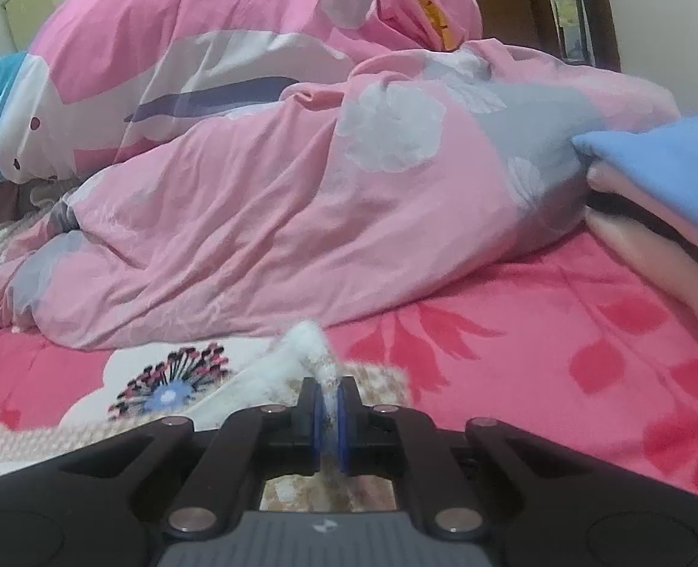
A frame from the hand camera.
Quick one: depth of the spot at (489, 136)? ~0.404 m
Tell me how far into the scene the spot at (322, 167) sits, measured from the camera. ~0.426 m
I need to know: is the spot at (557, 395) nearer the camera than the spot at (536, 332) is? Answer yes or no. yes
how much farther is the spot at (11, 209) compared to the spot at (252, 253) ~0.313 m
